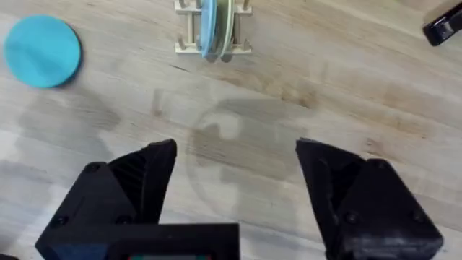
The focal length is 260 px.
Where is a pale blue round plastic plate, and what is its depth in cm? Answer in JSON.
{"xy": [42, 50], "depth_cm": 42.3}
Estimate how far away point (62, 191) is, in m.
0.44
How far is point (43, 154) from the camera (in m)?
0.43
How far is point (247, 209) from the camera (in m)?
0.46
